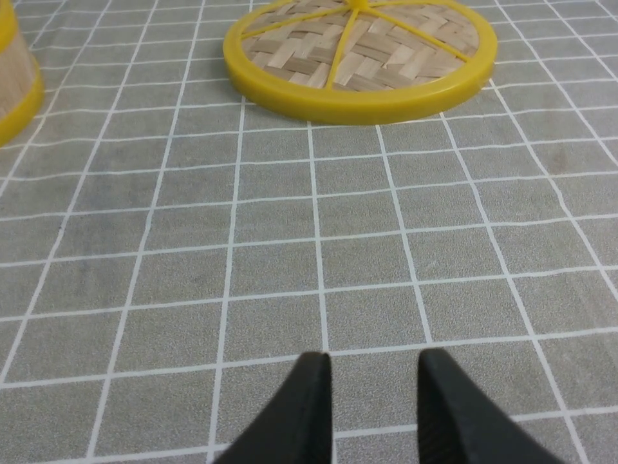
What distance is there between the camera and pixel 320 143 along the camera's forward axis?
15.81 inches

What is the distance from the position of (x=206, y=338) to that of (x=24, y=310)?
0.096 metres

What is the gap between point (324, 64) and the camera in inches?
17.32

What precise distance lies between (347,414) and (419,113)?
9.68 inches

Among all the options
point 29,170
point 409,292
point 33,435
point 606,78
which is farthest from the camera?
point 606,78

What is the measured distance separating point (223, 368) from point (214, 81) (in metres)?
0.281

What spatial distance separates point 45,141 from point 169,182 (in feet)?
0.358

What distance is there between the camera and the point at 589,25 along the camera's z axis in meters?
0.521

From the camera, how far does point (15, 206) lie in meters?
0.368

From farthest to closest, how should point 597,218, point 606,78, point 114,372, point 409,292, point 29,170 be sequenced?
1. point 606,78
2. point 29,170
3. point 597,218
4. point 409,292
5. point 114,372

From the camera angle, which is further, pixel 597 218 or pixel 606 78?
pixel 606 78

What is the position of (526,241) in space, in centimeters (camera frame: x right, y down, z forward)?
(12.0, 0.5, 31.5)

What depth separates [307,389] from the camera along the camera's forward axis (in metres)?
0.097

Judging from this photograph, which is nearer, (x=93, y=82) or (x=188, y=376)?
(x=188, y=376)

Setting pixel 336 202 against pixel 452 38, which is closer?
pixel 336 202

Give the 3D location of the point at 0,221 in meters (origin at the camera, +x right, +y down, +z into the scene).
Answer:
(-0.181, -0.006, 0.359)

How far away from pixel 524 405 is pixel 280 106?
27.4 cm

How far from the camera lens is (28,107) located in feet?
1.457

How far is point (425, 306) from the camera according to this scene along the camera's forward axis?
0.285m

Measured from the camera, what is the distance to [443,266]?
1.002 ft

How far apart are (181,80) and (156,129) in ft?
0.246

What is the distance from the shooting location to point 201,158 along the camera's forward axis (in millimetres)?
396

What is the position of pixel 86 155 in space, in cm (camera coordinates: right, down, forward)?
(-14.9, -5.1, 40.7)
